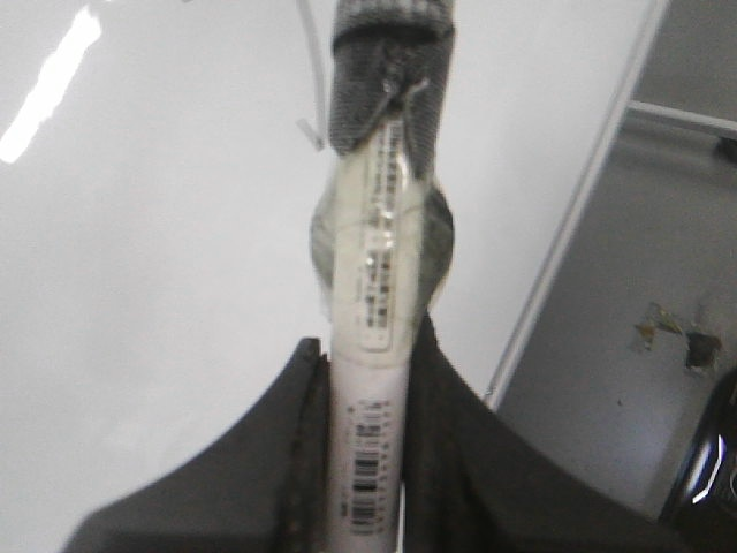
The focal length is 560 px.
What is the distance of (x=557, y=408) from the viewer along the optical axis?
3.397ft

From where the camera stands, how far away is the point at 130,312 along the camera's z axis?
29.4 centimetres

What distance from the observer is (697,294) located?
103.9 centimetres

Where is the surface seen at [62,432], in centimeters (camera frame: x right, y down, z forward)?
(-15.3, 9.1, 28.5)

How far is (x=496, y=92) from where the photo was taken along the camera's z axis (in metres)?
0.367

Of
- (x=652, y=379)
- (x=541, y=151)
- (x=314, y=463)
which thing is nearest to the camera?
(x=314, y=463)

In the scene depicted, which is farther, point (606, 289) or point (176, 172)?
point (606, 289)

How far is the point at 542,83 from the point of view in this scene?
39.8 centimetres

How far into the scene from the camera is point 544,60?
397 millimetres

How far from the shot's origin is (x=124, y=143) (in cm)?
29.0

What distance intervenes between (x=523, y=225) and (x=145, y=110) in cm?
25.9

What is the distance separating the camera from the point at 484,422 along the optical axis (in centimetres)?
8.5

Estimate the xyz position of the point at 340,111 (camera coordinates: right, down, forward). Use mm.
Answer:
(-4, -21, 85)

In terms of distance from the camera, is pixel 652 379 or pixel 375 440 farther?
pixel 652 379

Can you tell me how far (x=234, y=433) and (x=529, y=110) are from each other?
0.358m

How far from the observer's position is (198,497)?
0.064 meters

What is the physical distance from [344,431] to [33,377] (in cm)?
23.6

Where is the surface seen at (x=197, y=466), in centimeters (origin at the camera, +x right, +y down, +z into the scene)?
(-2.2, 2.8, 7.3)

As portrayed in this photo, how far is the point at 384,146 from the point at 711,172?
4.004ft

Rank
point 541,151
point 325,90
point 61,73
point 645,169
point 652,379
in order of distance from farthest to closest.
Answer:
point 645,169 > point 652,379 > point 541,151 > point 325,90 > point 61,73

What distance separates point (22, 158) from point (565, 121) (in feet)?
1.163

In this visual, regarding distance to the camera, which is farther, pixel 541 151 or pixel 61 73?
pixel 541 151

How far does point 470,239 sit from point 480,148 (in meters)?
0.059
